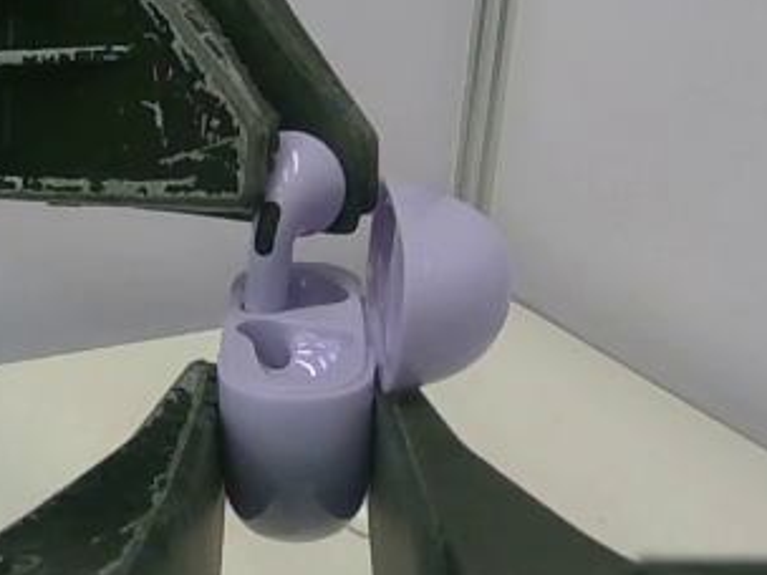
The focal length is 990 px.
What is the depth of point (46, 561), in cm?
7.6
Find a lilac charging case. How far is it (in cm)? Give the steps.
Location: (301, 369)
Endpoints: (227, 481), (456, 199)
Size in the image = √((456 − 227)² + (481 − 199)²) = 363 px
Actual size ≈ 4.7 cm
Distance = focal length × actual size ÷ size in the image = 990 × 4.7 ÷ 363 = 12.8 cm
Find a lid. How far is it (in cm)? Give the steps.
Location: (437, 261)
Endpoints: (439, 192), (439, 379)
Size in the image = 379 − 192 = 187 px
Actual size ≈ 2.4 cm
Distance = focal length × actual size ÷ size in the image = 990 × 2.4 ÷ 187 = 12.7 cm
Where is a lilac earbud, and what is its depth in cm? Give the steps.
Location: (309, 175)
Endpoints: (271, 312), (320, 142)
Size in the image = √((320 − 271)² + (312 − 142)²) = 177 px
Actual size ≈ 2.6 cm
Distance = focal length × actual size ÷ size in the image = 990 × 2.6 ÷ 177 = 14.5 cm
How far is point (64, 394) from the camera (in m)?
0.733
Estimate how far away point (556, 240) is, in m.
0.923
